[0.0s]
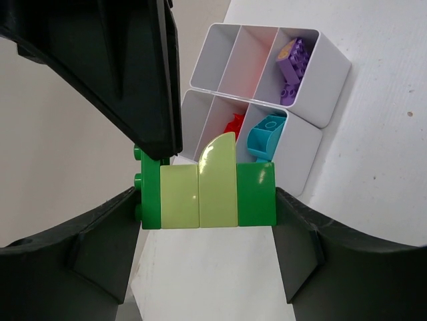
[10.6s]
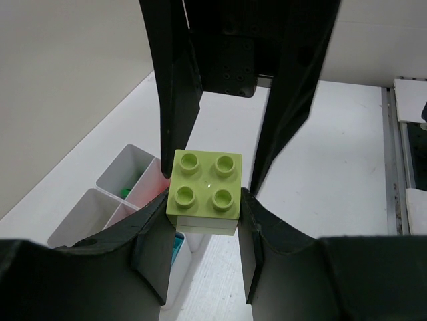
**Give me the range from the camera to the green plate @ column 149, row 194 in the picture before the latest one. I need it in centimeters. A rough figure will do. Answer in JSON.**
{"result_cm": 13}

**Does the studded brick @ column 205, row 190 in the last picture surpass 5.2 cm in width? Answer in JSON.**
{"result": false}

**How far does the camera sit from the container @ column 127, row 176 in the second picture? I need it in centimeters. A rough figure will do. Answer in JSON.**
{"result_cm": 45}

